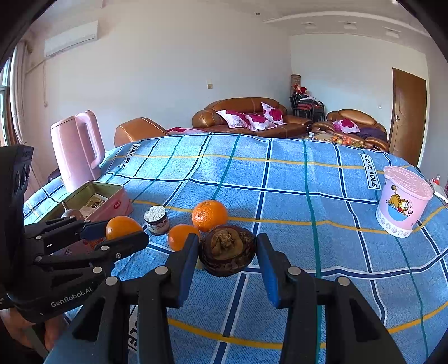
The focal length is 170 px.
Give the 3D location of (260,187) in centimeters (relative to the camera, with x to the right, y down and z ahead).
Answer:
(6.1, -0.9, 29.8)

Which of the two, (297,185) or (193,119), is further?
(193,119)

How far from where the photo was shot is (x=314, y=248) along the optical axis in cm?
17.4

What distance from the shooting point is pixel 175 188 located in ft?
1.043

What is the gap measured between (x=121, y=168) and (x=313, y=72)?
445.5 centimetres

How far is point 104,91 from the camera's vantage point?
59.20 inches

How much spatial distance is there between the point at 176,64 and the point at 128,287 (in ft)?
9.091

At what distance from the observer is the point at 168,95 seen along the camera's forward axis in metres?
2.094

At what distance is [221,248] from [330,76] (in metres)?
4.405

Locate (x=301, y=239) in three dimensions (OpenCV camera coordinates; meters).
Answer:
(0.092, 0.057, 0.190)

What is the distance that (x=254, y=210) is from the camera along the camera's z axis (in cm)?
24.8

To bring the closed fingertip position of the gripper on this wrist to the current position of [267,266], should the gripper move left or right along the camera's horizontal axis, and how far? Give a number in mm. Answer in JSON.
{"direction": "right", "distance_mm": 21}

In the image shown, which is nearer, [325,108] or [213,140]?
[213,140]

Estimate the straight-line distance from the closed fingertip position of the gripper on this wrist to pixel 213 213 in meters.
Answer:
0.080

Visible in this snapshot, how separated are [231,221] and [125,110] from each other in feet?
7.743

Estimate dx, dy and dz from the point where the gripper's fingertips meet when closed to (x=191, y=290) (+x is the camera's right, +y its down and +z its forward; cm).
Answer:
(-3.5, 6.1, 2.1)

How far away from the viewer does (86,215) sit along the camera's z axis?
260 millimetres

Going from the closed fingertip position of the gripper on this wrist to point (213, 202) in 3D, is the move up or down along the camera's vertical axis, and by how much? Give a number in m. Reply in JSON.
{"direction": "up", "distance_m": 0.025}

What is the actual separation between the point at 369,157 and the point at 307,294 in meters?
0.393

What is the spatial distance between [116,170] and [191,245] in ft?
1.417

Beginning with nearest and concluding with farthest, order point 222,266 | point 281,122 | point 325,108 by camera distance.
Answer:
point 222,266, point 281,122, point 325,108

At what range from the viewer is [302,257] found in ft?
0.550

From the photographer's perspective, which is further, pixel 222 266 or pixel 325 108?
pixel 325 108

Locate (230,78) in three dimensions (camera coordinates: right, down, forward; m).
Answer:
(0.089, -2.027, 2.554)

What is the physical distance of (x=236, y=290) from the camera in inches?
5.78

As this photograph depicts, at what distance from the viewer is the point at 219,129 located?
2.076 m

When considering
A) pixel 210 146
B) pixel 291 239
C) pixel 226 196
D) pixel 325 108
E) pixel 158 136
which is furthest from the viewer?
pixel 325 108
